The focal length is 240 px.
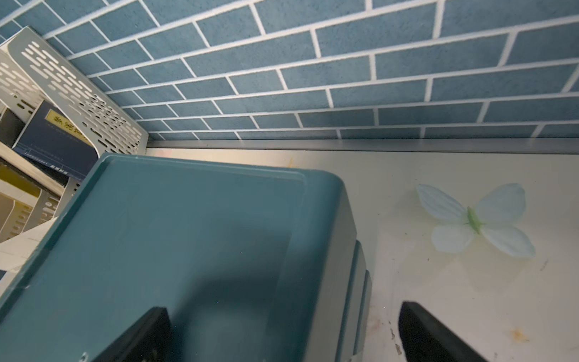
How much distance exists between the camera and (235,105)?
0.438 m

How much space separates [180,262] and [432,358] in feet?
0.331

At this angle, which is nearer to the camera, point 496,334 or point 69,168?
point 496,334

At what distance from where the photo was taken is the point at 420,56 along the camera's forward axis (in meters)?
0.276

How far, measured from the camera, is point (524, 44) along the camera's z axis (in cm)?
24.3

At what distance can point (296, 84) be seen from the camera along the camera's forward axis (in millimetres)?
355

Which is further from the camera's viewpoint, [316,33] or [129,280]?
[316,33]

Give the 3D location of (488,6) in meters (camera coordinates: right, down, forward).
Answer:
(0.179, -0.148, 0.225)

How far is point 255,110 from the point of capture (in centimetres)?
43.2

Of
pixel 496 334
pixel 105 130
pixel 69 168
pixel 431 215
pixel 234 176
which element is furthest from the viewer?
pixel 105 130

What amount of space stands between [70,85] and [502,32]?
2.185ft

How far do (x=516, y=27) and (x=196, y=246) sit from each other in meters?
0.326

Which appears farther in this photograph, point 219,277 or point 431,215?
point 431,215

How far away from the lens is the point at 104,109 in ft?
1.650

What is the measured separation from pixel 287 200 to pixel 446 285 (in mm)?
254

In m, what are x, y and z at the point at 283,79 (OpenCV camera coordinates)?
(-0.010, -0.140, 0.352)

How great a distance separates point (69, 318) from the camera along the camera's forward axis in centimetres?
11.7

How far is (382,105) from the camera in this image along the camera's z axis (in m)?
0.348

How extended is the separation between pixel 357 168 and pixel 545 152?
22.1 centimetres

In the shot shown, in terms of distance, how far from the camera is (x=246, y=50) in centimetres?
32.8

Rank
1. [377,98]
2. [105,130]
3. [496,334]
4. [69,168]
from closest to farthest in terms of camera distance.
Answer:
[496,334] < [377,98] < [69,168] < [105,130]

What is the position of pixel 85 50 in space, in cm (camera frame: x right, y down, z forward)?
(-37.7, -22.4, 41.8)

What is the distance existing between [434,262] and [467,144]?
0.170 meters
